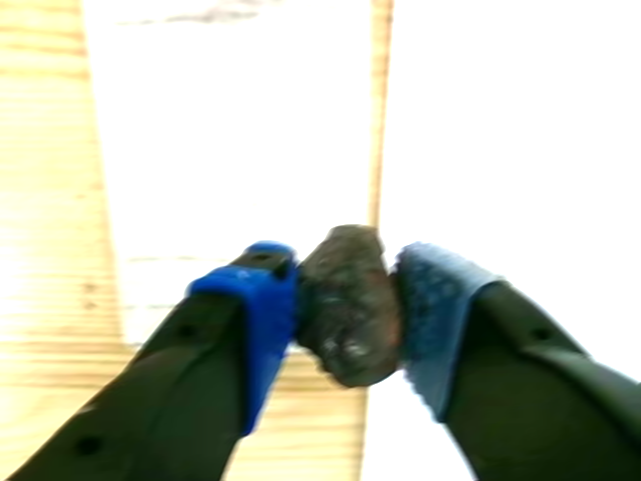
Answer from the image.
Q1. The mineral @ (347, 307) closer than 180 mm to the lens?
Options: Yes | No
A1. Yes

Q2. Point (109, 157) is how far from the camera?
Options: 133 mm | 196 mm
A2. 133 mm

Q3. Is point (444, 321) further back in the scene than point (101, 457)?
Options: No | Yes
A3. Yes

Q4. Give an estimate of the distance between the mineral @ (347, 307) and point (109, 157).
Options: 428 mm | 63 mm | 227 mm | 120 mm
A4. 63 mm

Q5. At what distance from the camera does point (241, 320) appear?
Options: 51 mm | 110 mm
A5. 110 mm

